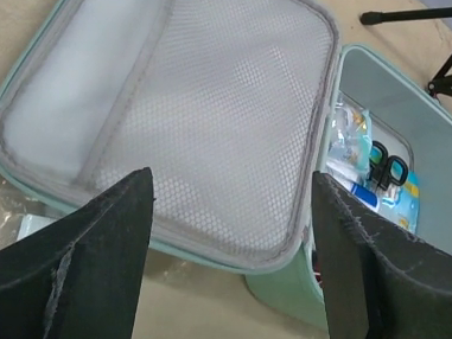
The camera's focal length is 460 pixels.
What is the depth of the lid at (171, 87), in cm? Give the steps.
True size ≈ 22.2 cm
Opposite edges: (36, 35), (318, 145)
Size in pixels = √((318 - 36)² + (145 - 35)²) = 303 px
Distance = focal length · true size / size in pixels = 460 · 22.2 / 303 = 33.7 cm
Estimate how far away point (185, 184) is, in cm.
31.4
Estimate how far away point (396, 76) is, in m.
0.489
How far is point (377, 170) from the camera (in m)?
0.514
